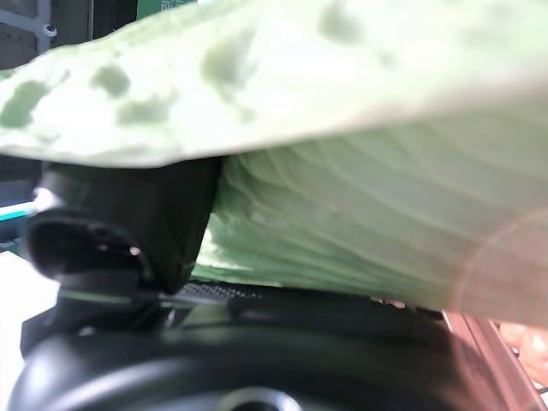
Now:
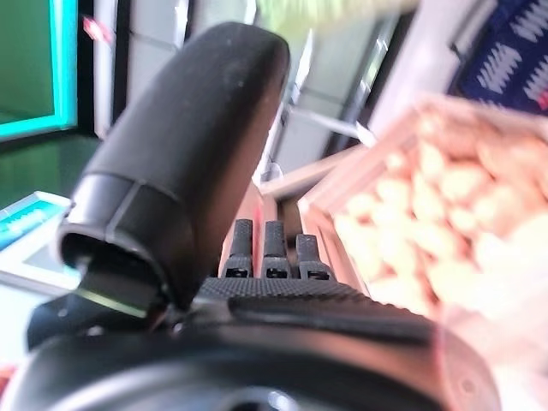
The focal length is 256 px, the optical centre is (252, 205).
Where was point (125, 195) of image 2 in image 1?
moved
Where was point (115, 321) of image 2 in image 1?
on the gripper
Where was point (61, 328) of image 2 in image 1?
on the gripper
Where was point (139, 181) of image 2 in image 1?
moved
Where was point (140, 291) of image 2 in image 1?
on the gripper
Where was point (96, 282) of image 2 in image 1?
on the gripper
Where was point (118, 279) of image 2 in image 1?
on the gripper
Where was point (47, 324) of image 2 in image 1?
on the gripper
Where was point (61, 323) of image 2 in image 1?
on the gripper
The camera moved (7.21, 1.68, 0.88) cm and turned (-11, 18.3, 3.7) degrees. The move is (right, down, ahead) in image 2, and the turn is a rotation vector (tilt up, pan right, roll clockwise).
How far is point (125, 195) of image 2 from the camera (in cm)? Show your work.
Match in image 1: it moved, so can't triangulate
Depth by eye ≈ 5.1 cm
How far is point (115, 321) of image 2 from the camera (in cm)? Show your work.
Match in image 1: it moves with the camera, so can't triangulate
Depth by eye ≈ 5.2 cm
